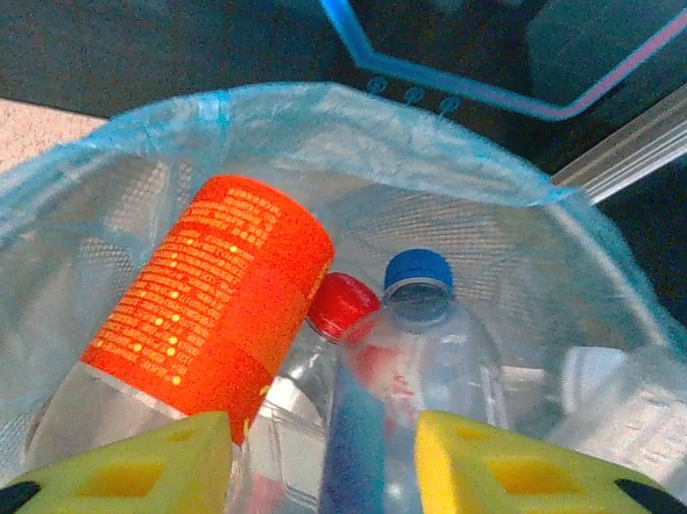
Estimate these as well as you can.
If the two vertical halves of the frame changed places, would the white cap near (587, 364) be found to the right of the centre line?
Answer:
no
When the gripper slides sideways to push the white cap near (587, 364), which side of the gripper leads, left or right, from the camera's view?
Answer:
right
